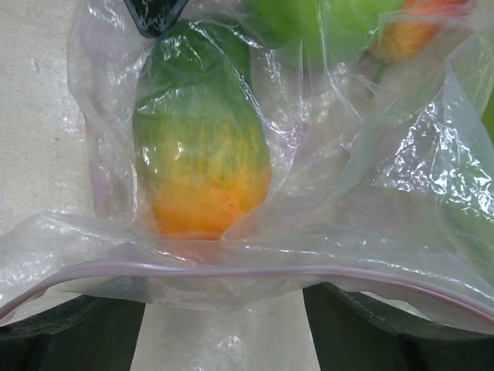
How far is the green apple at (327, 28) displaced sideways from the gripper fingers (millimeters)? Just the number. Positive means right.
52

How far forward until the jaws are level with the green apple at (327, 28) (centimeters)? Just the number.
8.8

